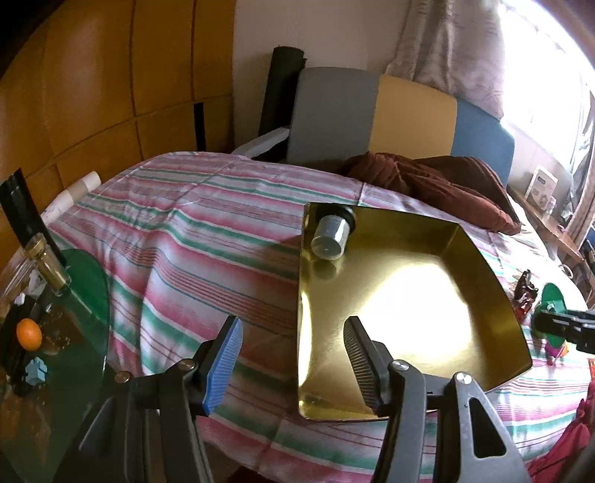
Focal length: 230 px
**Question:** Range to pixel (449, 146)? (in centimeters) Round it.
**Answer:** 74

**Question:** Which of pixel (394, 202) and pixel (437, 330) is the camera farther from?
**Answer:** pixel (394, 202)

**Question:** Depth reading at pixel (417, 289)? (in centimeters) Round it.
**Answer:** 28

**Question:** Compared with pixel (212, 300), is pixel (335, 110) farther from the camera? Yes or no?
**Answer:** yes

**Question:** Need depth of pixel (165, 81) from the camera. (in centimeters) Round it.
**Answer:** 67

